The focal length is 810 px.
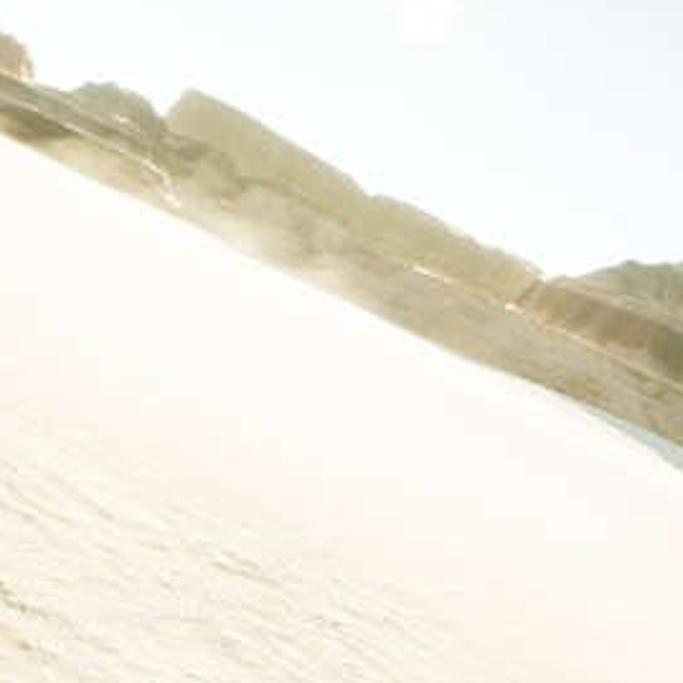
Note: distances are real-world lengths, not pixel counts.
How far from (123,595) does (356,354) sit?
87.3 feet

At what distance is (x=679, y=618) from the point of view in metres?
12.3

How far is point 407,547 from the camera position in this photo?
893cm

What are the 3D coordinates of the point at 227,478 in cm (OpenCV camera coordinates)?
(-116, 136, 815)

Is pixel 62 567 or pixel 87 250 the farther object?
pixel 87 250

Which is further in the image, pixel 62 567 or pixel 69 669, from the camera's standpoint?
pixel 62 567

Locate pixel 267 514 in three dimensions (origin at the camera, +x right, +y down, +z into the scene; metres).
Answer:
(-0.71, 1.61, 7.70)

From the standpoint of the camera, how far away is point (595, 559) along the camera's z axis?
13592mm

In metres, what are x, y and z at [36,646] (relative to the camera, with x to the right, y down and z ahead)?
(-1.51, 1.49, 4.02)

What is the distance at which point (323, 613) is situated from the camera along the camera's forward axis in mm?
6137

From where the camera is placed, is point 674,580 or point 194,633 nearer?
point 194,633

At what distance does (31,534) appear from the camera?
16.6ft

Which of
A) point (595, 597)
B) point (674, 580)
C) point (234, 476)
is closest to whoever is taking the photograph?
point (234, 476)

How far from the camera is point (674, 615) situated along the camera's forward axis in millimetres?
12299

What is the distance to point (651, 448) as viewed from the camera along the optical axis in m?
74.5

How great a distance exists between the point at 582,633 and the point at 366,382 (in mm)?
14543

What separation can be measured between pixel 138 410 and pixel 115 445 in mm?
1542

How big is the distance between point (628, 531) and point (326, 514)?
12.5 meters

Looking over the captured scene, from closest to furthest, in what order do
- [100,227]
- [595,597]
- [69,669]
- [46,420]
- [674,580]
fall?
1. [69,669]
2. [46,420]
3. [595,597]
4. [674,580]
5. [100,227]

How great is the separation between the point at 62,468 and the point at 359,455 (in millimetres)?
6683

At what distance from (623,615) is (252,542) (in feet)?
20.0

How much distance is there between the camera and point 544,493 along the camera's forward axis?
60.3ft

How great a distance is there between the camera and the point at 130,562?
5371 millimetres
